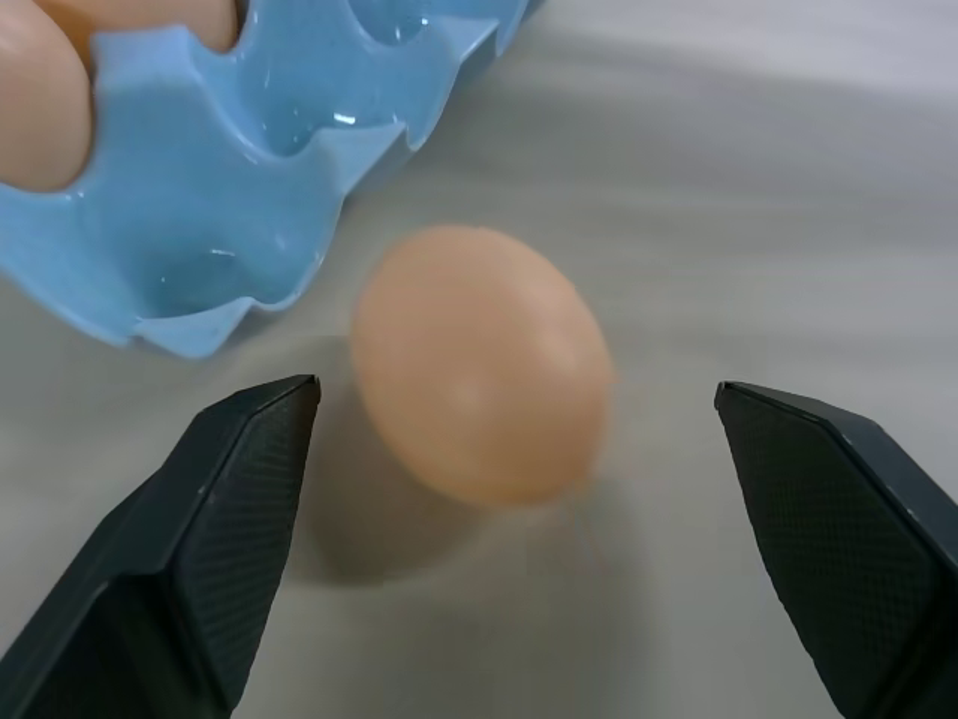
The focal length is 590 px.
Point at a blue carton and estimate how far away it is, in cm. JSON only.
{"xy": [240, 179], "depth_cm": 11.2}
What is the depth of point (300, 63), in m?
0.130
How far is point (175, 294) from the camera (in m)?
0.106
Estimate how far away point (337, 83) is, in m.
0.134
